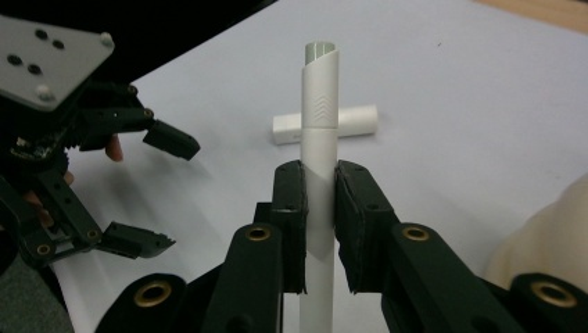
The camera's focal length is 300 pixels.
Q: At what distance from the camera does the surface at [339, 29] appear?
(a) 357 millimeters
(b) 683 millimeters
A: a
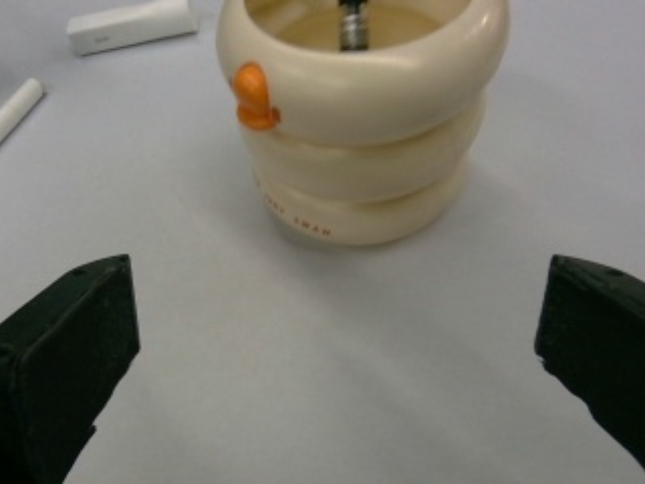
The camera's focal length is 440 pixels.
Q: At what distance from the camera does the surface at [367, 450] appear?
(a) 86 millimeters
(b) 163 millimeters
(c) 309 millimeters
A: b
